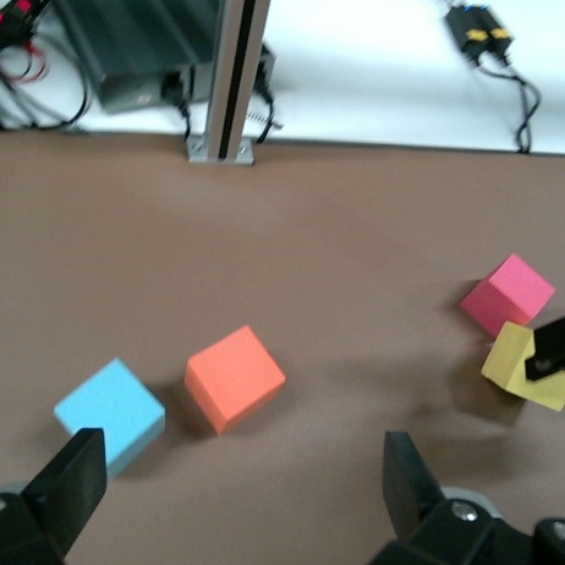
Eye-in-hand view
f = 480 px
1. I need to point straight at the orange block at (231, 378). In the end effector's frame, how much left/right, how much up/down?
0.026 m left / 0.042 m down
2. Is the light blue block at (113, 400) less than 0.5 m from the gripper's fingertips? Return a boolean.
true
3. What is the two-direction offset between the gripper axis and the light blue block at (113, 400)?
0.115 m left / 0.051 m down
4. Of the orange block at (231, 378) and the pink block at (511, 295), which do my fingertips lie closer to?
the orange block
